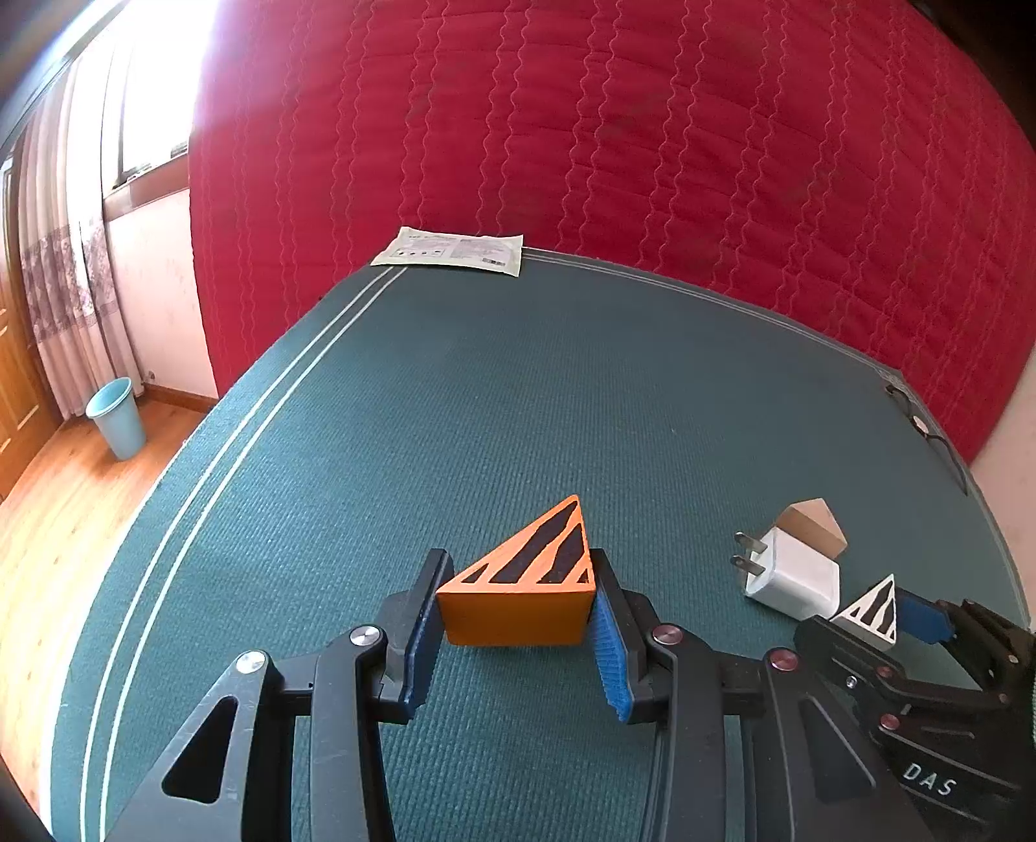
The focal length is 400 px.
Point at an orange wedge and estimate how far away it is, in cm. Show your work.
Location: (518, 605)
Edge pixels: (436, 596), (593, 566)
Size in the image = sqrt((593 - 436)**2 + (596 - 566)**2) = 160 px
Real size ~ 4.2 cm
Distance from the camera = focal length * real size / size in the image = 400 * 4.2 / 160 = 10.5 cm
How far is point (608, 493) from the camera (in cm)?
17.8
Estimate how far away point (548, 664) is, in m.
0.121
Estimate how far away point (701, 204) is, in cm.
37.0
